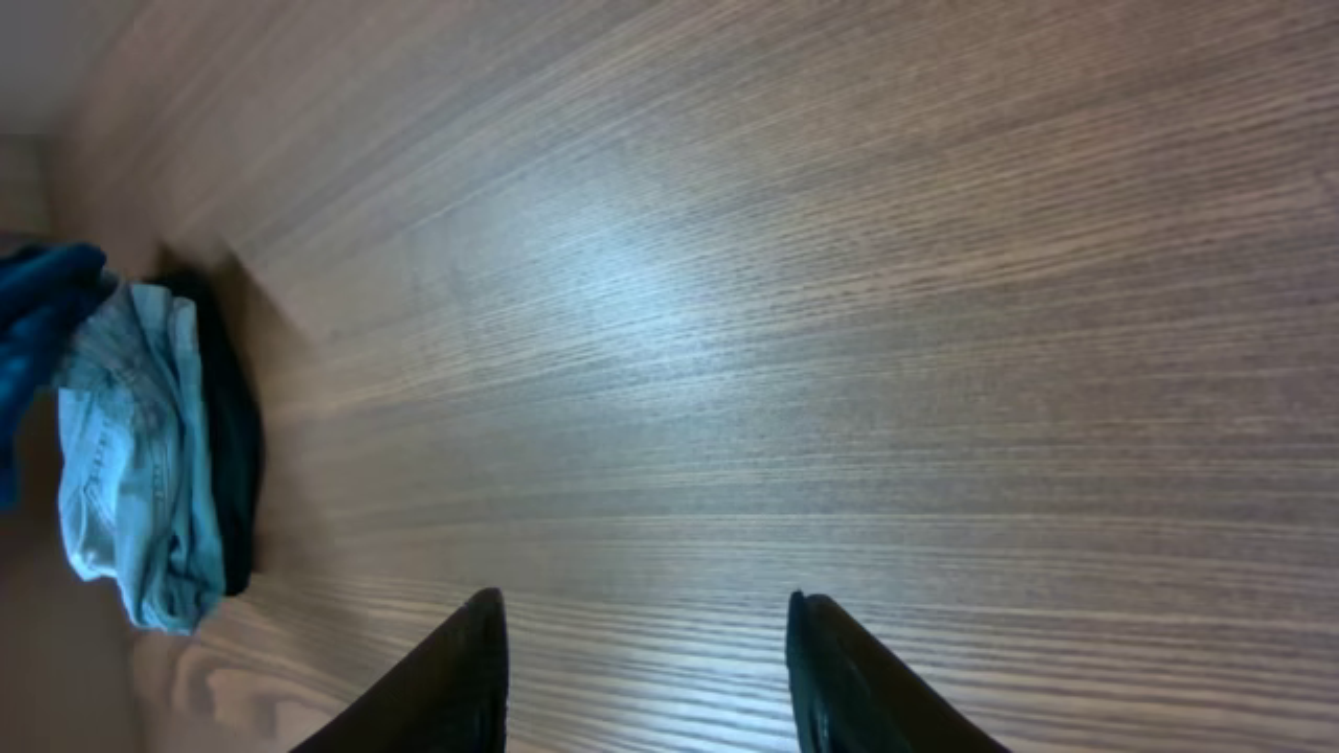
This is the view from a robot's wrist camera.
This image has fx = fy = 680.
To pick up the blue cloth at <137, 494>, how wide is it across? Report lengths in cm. approx. 11.3 cm
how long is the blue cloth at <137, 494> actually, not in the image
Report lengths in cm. approx. 25.8 cm
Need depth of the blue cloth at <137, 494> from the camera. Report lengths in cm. approx. 50.5 cm
